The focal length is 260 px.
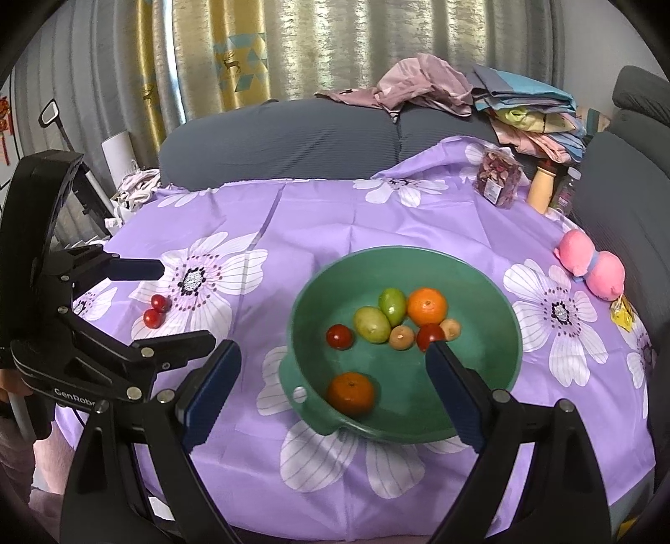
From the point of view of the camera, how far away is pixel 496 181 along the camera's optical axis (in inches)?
18.82

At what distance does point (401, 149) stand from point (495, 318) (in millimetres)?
529

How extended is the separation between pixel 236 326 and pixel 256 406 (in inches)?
4.49

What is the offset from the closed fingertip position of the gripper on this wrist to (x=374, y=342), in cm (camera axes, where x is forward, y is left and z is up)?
(13.3, -3.9, -3.6)

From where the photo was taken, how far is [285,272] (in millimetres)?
332

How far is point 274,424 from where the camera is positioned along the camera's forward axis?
182 mm

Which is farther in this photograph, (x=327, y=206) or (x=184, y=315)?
(x=327, y=206)

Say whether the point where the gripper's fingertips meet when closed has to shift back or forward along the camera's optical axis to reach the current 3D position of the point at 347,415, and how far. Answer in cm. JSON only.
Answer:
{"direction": "forward", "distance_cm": 6.3}

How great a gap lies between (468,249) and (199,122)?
0.85m

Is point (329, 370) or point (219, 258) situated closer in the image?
point (329, 370)

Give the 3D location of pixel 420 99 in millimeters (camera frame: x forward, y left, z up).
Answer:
(535, -219, 458)

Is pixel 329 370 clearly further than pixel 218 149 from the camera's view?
No

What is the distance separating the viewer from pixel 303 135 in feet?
1.98

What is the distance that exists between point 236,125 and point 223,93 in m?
0.51

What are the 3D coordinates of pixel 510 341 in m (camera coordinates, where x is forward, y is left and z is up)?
(0.183, -0.153, -0.059)

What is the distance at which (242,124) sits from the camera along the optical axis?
2.014ft

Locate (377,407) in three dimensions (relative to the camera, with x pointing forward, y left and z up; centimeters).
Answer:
(21.6, -3.9, -12.6)

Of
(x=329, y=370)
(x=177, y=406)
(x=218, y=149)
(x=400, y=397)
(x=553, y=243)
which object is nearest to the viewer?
(x=177, y=406)

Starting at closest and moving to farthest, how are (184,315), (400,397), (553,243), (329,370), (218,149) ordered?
(400,397)
(329,370)
(184,315)
(553,243)
(218,149)

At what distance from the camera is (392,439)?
0.13 m

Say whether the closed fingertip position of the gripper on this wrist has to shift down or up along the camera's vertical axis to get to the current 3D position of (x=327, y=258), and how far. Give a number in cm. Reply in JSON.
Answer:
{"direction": "up", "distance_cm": 5.8}

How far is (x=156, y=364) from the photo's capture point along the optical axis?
0.10 metres

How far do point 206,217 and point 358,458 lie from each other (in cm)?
51.1

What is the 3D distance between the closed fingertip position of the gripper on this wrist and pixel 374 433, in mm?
64

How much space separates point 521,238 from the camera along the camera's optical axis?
1.376ft

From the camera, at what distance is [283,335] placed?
10.00 inches

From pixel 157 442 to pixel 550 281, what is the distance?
483 mm
